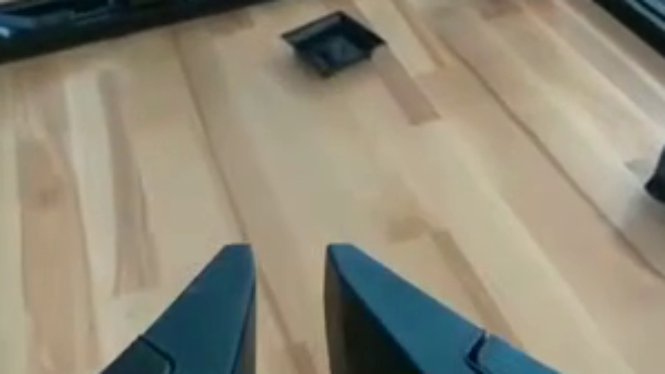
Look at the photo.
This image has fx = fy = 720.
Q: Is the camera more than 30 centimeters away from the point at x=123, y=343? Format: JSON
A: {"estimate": true}
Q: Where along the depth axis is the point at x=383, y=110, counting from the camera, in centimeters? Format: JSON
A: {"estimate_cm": 54.6}
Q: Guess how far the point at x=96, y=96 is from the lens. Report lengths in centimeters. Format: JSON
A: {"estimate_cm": 56.4}
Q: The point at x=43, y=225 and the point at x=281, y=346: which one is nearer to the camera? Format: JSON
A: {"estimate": "point at x=281, y=346"}
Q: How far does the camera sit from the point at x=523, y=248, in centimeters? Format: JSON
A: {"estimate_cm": 45.4}
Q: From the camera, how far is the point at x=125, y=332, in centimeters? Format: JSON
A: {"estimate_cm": 41.1}
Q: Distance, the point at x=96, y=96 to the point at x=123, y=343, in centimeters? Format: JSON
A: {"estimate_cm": 23.8}
